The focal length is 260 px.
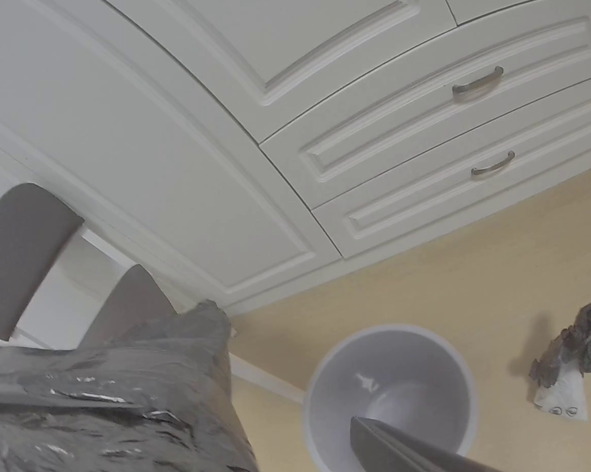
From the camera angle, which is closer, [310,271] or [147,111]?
[147,111]

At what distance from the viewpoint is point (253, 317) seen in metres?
0.848

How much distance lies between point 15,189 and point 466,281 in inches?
40.79

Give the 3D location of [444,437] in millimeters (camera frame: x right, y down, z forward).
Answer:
(295, 335, 377)

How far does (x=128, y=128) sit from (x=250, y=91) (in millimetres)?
229

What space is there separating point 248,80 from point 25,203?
0.530 metres

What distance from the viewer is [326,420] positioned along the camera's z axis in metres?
0.353

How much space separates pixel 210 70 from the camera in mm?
384

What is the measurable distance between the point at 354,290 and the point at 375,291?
0.060 metres

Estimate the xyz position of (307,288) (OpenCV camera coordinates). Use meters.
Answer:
(0.040, 0.155, 0.797)

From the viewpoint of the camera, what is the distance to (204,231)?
60.5cm

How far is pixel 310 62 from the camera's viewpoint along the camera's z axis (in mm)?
397

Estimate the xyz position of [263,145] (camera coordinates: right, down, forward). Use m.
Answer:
(-0.052, -0.166, 0.483)

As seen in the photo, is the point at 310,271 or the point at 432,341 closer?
the point at 432,341

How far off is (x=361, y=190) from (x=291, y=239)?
0.195 m

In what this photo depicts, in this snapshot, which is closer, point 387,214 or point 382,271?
point 387,214

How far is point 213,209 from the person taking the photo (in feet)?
1.854

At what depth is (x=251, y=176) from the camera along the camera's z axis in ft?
1.720

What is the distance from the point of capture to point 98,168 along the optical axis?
45.3 centimetres

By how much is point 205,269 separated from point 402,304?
1.701ft

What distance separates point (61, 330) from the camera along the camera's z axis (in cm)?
60.6

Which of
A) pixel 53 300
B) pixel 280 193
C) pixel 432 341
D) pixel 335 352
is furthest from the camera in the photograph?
pixel 53 300

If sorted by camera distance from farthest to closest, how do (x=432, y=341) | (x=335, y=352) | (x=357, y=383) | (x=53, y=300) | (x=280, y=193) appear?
(x=53, y=300) > (x=280, y=193) > (x=357, y=383) > (x=335, y=352) > (x=432, y=341)
